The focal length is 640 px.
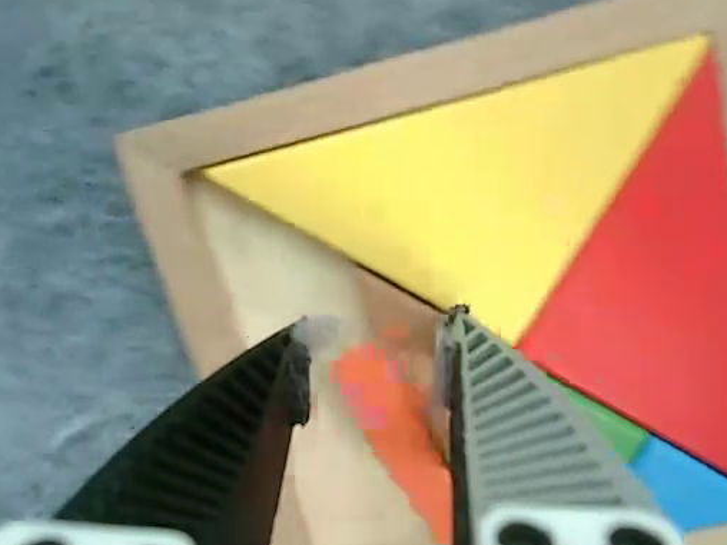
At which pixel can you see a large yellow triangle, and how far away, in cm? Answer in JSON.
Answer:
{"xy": [484, 189], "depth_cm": 12.1}

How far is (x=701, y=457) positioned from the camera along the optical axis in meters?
0.139

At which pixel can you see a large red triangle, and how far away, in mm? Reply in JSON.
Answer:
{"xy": [656, 291], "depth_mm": 129}

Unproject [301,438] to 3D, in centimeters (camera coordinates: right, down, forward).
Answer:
(-1.3, 3.6, 14.0)

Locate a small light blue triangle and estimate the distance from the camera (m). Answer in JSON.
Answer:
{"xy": [691, 482], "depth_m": 0.141}

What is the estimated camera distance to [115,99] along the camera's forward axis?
12.2 cm

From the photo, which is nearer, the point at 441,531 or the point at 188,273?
the point at 188,273

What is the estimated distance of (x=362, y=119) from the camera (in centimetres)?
11.7

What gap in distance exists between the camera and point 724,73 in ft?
0.389

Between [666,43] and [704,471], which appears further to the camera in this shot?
[704,471]

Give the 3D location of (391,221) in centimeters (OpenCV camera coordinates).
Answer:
(0.5, -1.0, 12.2)

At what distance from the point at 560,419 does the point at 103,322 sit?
92mm

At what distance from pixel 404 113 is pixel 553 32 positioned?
0.029m

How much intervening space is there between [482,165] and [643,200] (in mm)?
31

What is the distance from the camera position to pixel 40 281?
0.131 metres

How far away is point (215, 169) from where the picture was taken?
11.8cm

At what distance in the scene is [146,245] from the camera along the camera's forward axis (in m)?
0.130

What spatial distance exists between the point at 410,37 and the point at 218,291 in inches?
2.42

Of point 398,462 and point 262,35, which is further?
point 398,462

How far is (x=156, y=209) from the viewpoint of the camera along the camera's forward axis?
0.121 metres
